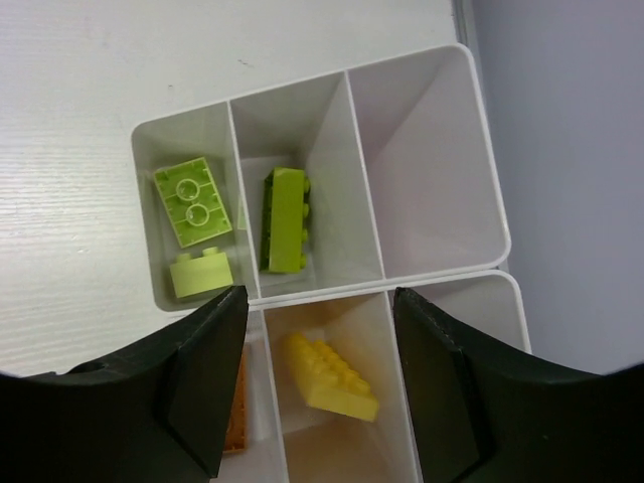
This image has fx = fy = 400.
**Question:** If I poke the right side of the small lime green plastic brick @ x=186, y=186, as seen in the image, does it move closer to the yellow lego @ x=329, y=386?
A: yes
B: no
**Answer:** B

**Question:** If the yellow lego @ x=329, y=386 were packed so it is in the same image column as the small lime green plastic brick @ x=186, y=186, would that mean pushing it right?
A: yes
B: no
**Answer:** B

